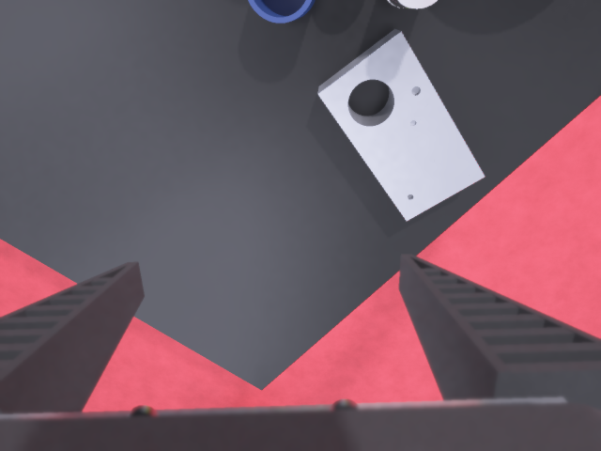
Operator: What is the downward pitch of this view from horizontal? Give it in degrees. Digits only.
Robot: 61
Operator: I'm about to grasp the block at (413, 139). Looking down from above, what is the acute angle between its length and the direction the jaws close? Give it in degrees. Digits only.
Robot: 54
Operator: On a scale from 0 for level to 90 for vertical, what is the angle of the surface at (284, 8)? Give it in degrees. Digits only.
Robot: 0
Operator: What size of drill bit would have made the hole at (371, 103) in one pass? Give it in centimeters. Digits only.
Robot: 5
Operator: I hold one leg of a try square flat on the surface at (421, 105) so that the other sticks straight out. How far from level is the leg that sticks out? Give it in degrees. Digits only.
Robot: 90
